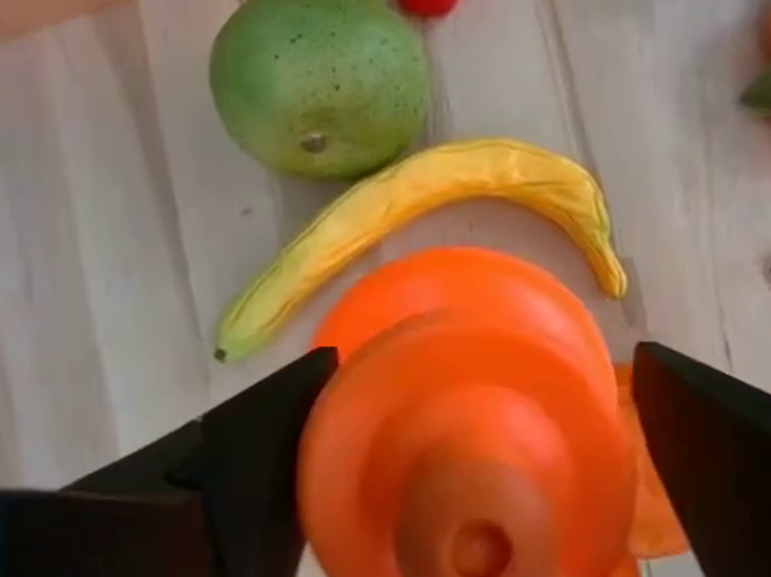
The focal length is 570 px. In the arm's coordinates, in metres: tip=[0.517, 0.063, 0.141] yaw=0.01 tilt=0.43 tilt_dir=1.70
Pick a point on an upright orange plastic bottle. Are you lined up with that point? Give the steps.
Upright orange plastic bottle: pixel (466, 425)
Going straight down, the gripper lands at: (501, 377)
Error right in the picture ≈ -0.006 m
Error up in the picture ≈ -0.002 m
Picture right, in the arm's axes = (cos(yaw), sin(yaw)) = (cos(0.01), sin(0.01)) = (1.000, 0.010)
Picture up, in the arm's axes = (-sin(yaw), cos(yaw)) = (-0.010, 1.000)
Move = error right × picture right + error up × picture up = -0.006 × (1.000, 0.010) + (-0.002) × (-0.010, 1.000) = (-0.006, -0.002) m
New position = tip + move = (0.517, 0.063) + (-0.006, -0.002) = (0.511, 0.061) m
Length of the move = √((-0.006)² + (-0.002)²) = 0.006 m
Lined up (within 0.02 m)? 0.006 < 0.02, so yes
